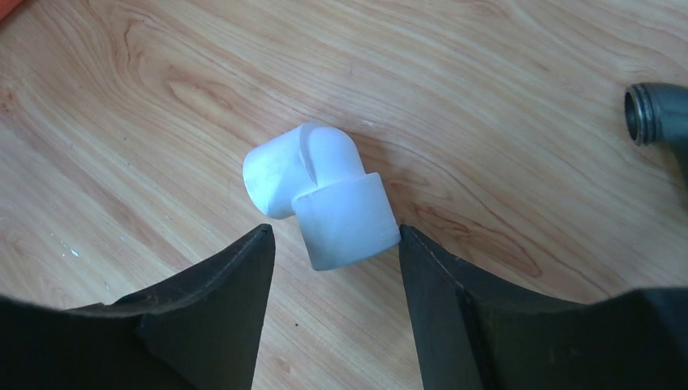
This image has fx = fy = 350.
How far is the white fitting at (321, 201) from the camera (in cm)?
13.3
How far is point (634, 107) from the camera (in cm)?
10.7
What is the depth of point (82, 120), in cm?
22.7
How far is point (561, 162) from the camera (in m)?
0.13
